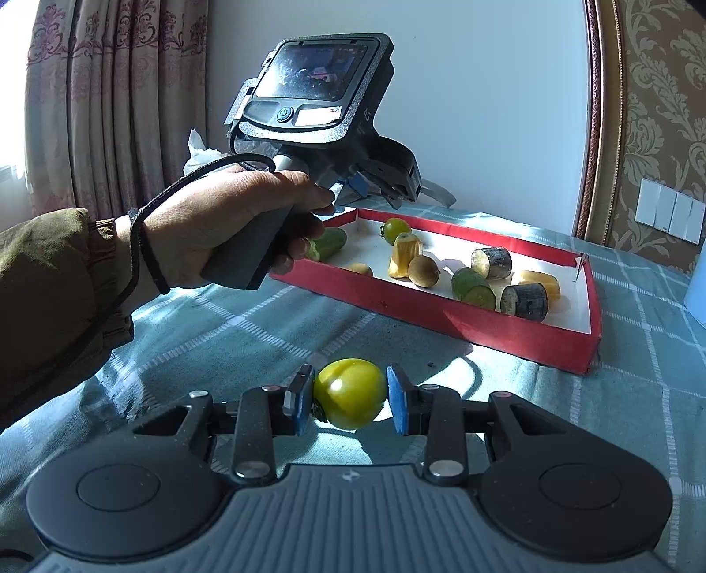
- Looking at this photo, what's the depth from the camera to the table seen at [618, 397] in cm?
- The picture puts the table seen at [618, 397] at a depth of 17.4 centimetres.
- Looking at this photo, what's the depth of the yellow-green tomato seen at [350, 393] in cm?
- The picture puts the yellow-green tomato seen at [350, 393] at a depth of 11.6 centimetres.
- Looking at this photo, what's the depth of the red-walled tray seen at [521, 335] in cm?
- The picture puts the red-walled tray seen at [521, 335] at a depth of 21.2 centimetres.
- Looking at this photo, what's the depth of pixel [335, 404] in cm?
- The picture puts pixel [335, 404] at a depth of 11.6 centimetres.
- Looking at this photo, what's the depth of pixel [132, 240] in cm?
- The picture puts pixel [132, 240] at a depth of 15.0 centimetres.
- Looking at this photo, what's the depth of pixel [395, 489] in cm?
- The picture puts pixel [395, 489] at a depth of 5.2 centimetres.
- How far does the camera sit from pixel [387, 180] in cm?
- Pixel [387, 180] has a depth from the camera of 24.5 centimetres.
